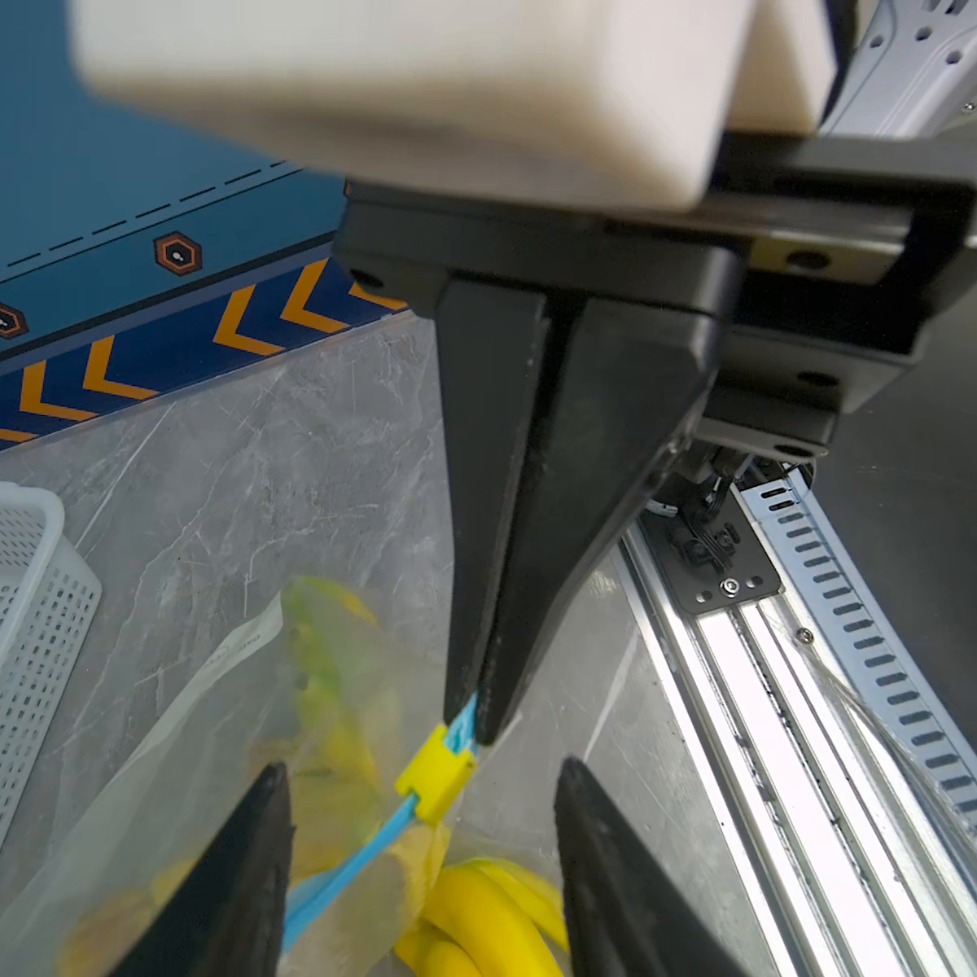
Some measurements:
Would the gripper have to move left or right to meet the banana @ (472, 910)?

right

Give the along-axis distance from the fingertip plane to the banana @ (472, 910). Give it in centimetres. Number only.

9

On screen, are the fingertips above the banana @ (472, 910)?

yes

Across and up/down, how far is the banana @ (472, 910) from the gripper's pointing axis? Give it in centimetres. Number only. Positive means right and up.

2, -22

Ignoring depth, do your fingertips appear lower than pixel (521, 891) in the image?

no

